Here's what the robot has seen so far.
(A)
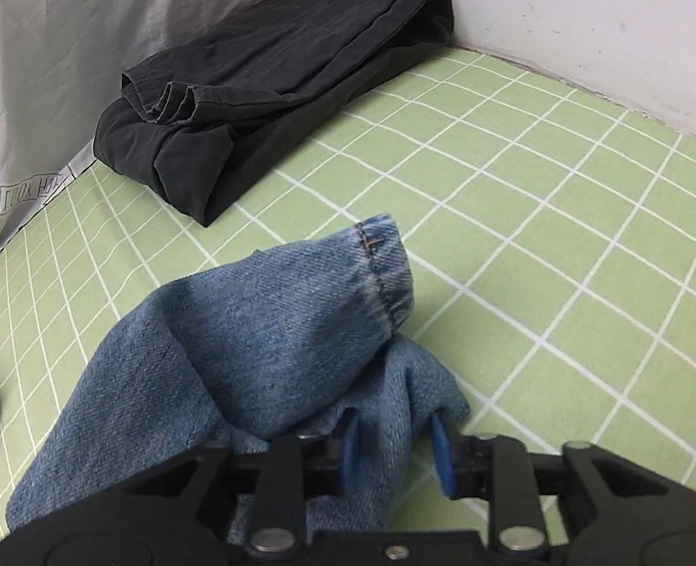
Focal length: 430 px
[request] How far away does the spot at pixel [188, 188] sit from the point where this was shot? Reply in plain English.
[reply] Close to 10.2 in.
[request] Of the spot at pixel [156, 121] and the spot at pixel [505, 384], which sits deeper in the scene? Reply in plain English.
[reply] The more distant is the spot at pixel [156, 121].
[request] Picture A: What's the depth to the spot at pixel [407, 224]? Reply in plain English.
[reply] Roughly 9.1 in from the viewpoint.
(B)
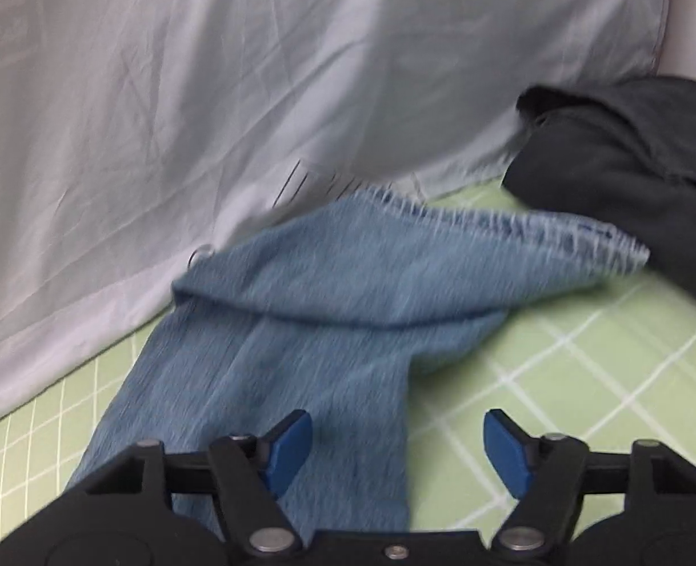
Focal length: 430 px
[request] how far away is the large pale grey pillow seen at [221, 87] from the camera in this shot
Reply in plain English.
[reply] The depth is 10.5 in.
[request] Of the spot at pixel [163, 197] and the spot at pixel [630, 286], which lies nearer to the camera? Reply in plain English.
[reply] The closer one is the spot at pixel [630, 286].
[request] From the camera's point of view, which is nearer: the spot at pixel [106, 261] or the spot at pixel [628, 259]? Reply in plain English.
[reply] The spot at pixel [628, 259].
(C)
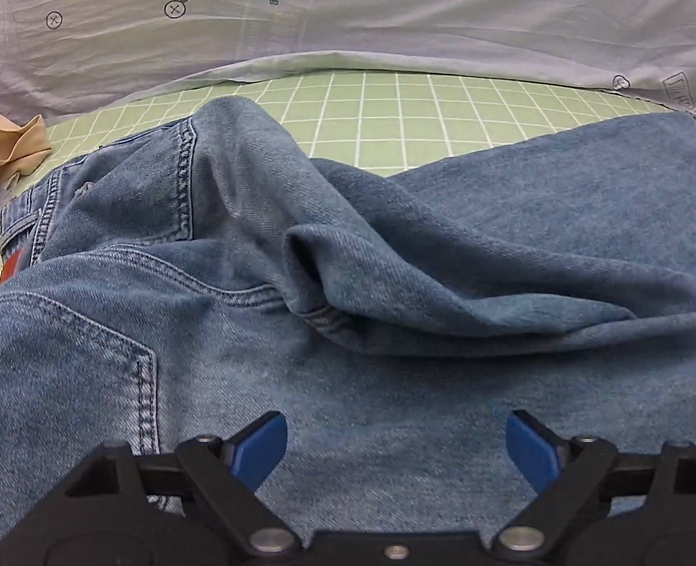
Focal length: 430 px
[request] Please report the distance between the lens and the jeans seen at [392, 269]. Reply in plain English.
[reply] Estimated at 5.8 in.
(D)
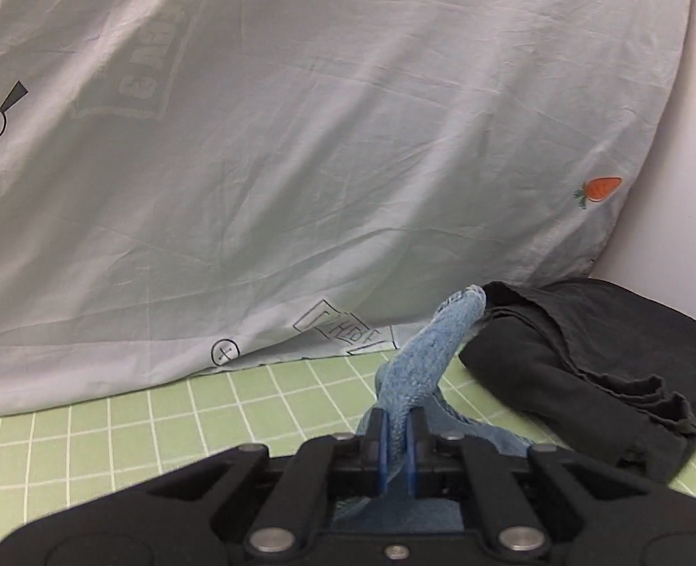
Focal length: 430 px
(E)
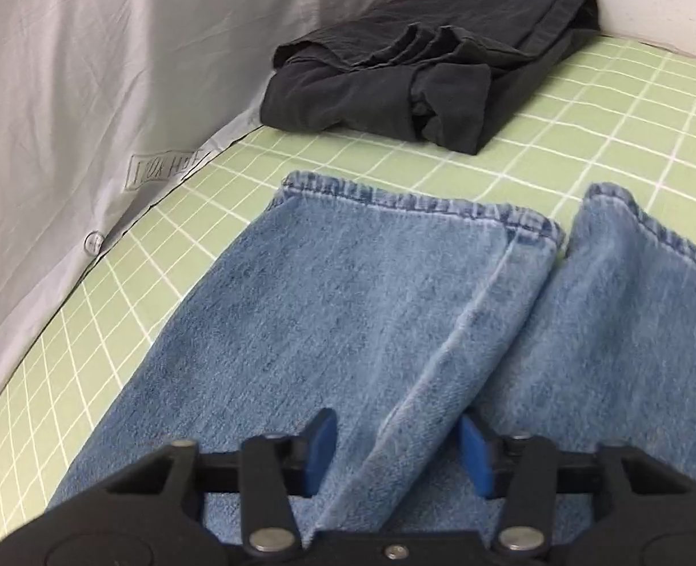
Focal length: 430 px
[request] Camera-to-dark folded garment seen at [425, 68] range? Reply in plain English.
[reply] Looks like 10.5 in.
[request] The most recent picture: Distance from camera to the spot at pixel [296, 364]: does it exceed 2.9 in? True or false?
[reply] True
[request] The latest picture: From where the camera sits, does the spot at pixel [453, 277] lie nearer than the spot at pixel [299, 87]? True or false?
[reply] True
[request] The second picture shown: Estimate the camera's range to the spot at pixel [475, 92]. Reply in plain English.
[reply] The spot at pixel [475, 92] sits about 12.5 in away.
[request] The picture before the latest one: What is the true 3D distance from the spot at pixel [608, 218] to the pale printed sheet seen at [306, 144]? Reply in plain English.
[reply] Around 15.4 in.
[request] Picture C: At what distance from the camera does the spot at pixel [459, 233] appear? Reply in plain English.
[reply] Close to 7.7 in.
